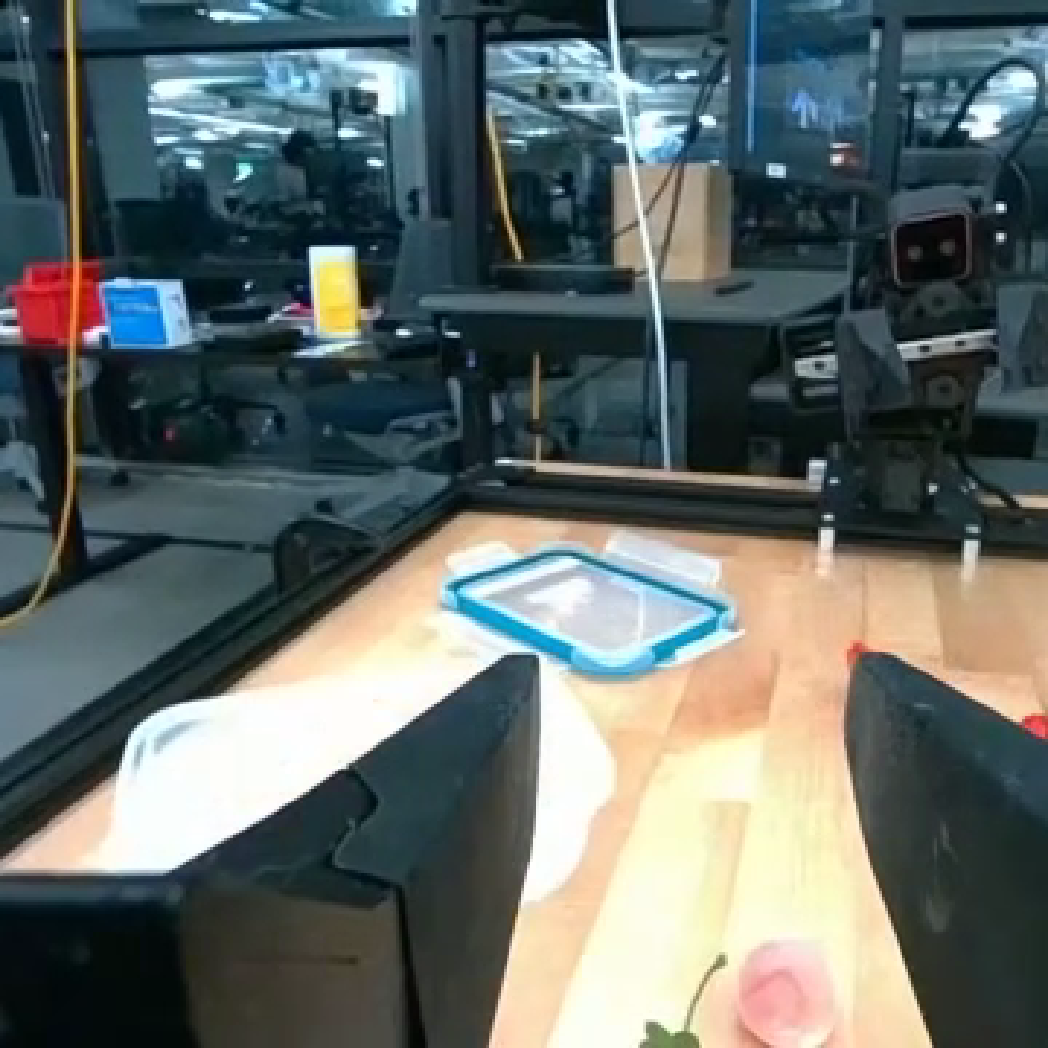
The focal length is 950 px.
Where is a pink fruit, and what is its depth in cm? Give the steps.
Pixel: (784, 988)
Edges: (737, 994), (834, 994)
Apparent size = 834 - 737 = 97 px
Real size ≈ 3.2 cm
Depth = focal length × real size / apparent size = 950 × 3.2 / 97 = 31.3 cm
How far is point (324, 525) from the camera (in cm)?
68.0
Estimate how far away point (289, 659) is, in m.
0.547
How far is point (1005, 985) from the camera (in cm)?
7.2
